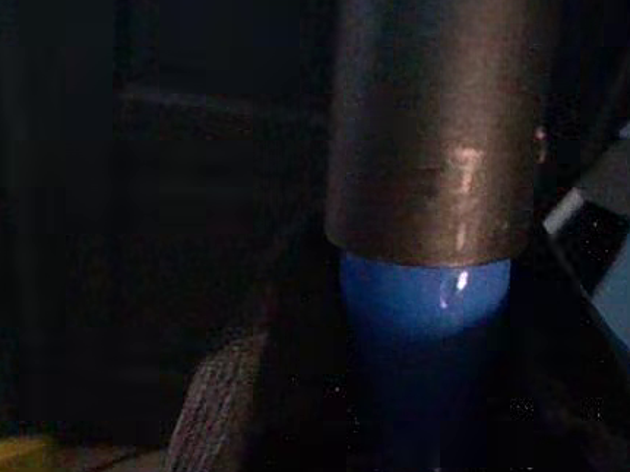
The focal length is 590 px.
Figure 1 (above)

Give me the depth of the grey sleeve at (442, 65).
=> 5.5cm
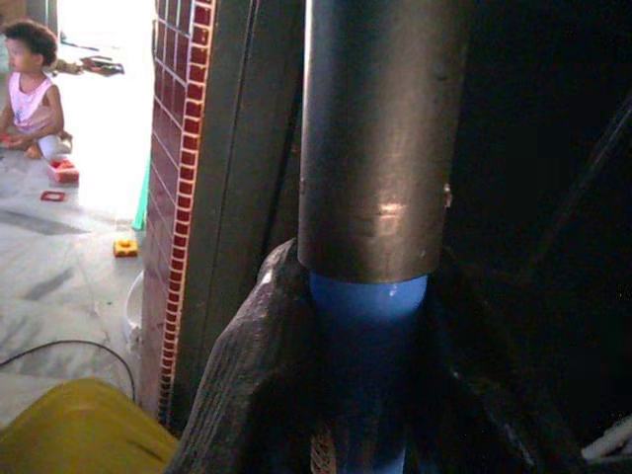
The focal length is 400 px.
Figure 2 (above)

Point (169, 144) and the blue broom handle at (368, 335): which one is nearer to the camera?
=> the blue broom handle at (368, 335)
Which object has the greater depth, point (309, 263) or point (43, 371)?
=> point (43, 371)
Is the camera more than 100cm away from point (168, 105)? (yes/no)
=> no
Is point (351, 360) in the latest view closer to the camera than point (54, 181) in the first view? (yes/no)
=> yes
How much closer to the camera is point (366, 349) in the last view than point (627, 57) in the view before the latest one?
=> 62.4cm
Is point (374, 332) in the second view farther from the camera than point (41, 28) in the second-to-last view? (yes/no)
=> no
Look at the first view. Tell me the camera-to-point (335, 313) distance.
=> 6.7cm
